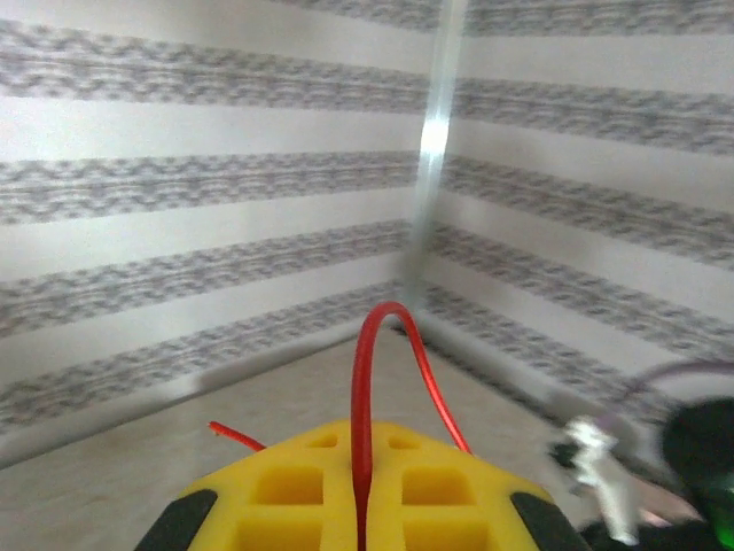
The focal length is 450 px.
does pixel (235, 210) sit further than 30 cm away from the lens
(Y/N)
Y
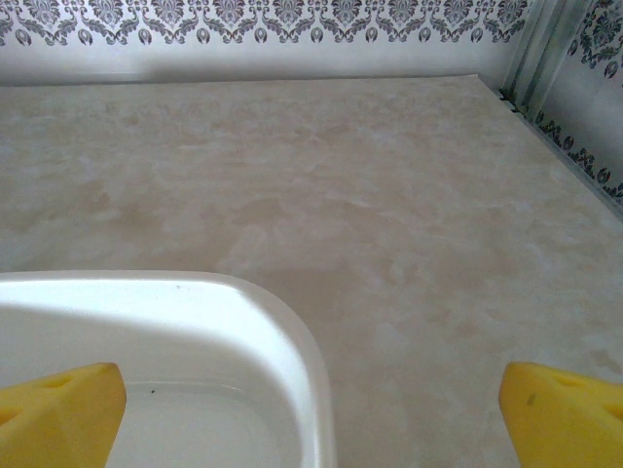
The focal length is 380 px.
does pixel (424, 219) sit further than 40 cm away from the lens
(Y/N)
N
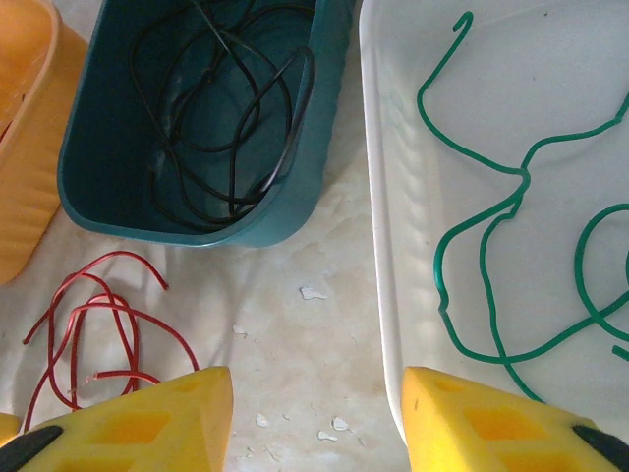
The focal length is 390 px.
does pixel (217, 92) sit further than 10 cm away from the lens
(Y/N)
Y
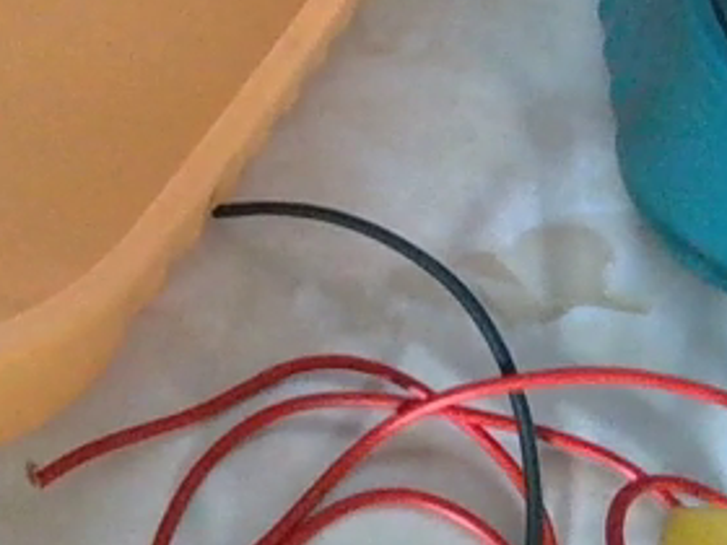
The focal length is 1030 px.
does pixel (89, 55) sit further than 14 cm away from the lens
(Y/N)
Y
